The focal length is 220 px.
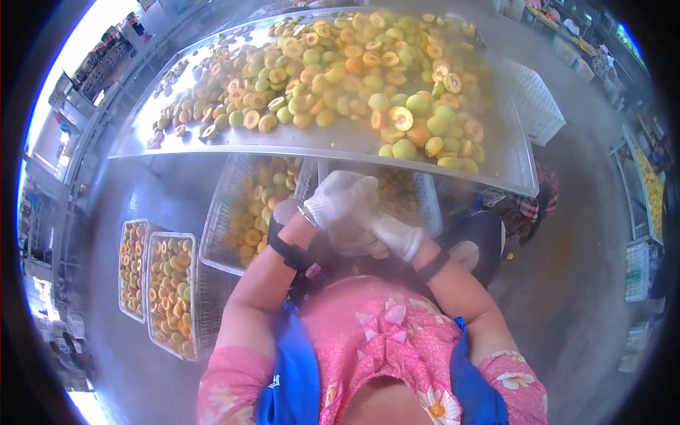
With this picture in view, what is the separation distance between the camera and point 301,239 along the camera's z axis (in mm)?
361

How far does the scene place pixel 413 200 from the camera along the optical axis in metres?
0.81

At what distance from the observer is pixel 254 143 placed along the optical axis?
0.58 m

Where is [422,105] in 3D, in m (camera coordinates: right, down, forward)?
(0.195, -0.301, 0.503)

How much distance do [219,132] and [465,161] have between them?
0.78m

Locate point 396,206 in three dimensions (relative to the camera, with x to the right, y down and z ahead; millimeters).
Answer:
(169, -40, 760)

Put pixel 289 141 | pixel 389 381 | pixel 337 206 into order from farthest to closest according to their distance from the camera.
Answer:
pixel 289 141 → pixel 337 206 → pixel 389 381

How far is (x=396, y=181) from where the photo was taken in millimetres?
843

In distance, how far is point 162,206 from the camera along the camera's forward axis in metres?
1.03

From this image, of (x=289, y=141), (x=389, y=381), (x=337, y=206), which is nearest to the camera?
(x=389, y=381)

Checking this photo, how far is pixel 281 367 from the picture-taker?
0.19 m

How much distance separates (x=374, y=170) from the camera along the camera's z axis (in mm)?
884

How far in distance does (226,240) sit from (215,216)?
10.6 centimetres

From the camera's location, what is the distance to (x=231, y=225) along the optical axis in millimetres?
762

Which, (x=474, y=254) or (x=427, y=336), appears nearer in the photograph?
(x=427, y=336)

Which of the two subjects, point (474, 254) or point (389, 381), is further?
point (474, 254)

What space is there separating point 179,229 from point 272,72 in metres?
1.06

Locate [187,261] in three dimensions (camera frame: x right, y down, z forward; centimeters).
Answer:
(-62.5, 16.9, 65.7)

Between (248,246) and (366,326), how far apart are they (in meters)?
0.62

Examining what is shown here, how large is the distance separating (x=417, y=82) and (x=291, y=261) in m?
0.68

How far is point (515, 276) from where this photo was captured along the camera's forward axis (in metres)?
0.76

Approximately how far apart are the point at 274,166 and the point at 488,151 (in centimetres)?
81.0
